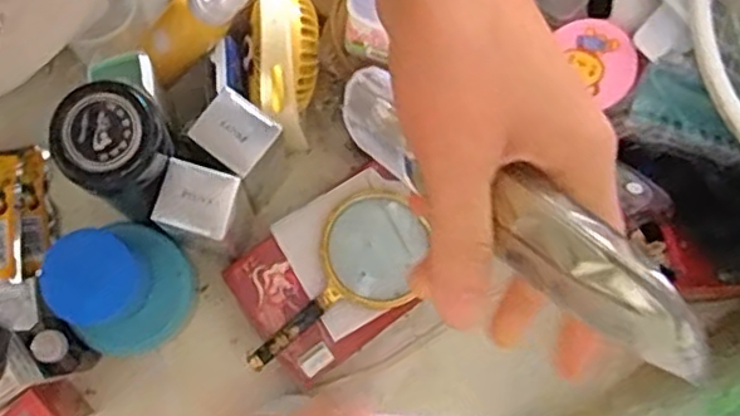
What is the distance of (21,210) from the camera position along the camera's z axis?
60.4cm

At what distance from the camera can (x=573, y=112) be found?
25.0 centimetres

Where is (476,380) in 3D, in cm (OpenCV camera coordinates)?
(8.2, 13.4, 63.6)

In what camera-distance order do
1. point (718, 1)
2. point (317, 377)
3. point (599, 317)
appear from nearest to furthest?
point (599, 317), point (718, 1), point (317, 377)

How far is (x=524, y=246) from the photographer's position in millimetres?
248

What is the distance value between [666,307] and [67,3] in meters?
0.27

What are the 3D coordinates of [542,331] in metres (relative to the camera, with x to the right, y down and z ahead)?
(0.132, 0.095, 0.634)

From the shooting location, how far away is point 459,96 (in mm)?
241

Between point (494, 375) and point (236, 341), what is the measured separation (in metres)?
0.20

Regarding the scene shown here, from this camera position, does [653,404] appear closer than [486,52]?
No

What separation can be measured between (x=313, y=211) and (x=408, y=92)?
1.222 feet

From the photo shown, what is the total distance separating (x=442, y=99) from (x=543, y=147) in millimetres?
35

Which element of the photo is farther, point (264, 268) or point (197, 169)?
point (264, 268)

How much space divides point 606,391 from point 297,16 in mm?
358

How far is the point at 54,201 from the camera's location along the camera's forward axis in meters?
0.63

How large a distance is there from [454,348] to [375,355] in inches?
2.50

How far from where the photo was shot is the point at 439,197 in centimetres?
25.1

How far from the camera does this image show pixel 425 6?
0.781 feet

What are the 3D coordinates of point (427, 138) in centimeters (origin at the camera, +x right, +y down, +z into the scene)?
(1.8, -2.2, 24.8)

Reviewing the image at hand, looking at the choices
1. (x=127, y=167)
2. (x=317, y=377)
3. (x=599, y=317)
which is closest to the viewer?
(x=599, y=317)

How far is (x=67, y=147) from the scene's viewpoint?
1.456ft

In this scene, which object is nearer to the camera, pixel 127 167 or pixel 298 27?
pixel 127 167

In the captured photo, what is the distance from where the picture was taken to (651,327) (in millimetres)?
218
